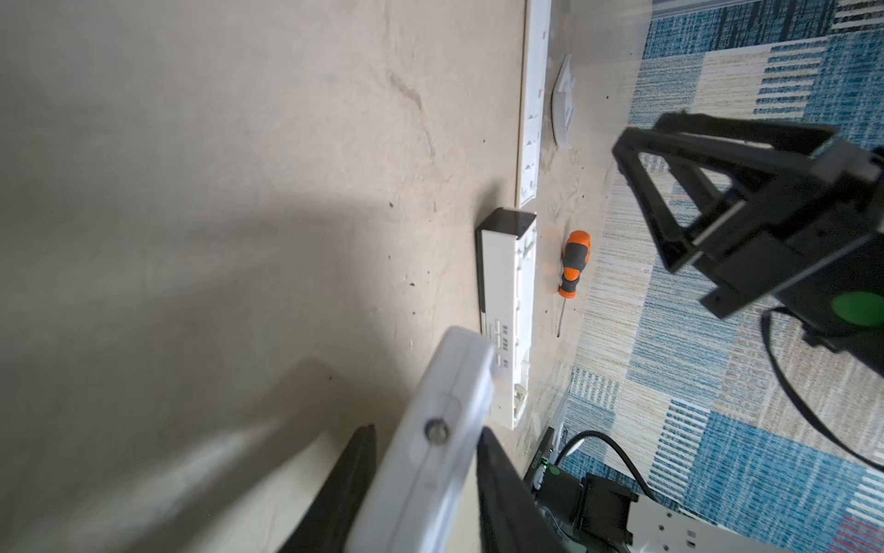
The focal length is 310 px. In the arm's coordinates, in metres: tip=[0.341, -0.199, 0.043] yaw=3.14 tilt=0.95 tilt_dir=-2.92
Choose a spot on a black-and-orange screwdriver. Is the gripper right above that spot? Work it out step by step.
Black-and-orange screwdriver: pixel (575, 254)
Spot straight below the gripper: (355, 405)
Gap right in the image ~ 0.295 m
Gap up in the image ~ -0.006 m (measured in the arm's xy plane; from this camera angle, the point appears above the landing spot)
Image right, in the arm's axes = (cos(yaw), sin(yaw)) = (cos(3.14), sin(3.14)) = (-1.000, 0.002)
Image up, in the arm's axes = (-sin(yaw), cos(yaw)) = (-0.002, -1.000)
Move = gap right * image right + gap up * image up = 0.295 * (-1.000, 0.002) + (-0.006) * (-0.002, -1.000) = (-0.295, 0.007) m
Target = tip + move = (0.341, -0.199) + (-0.295, 0.007) = (0.046, -0.192) m
Distance to move = sqrt((-0.295)**2 + 0.007**2) = 0.295 m
Lined up (within 0.02 m)? 0.295 >= 0.02, so no
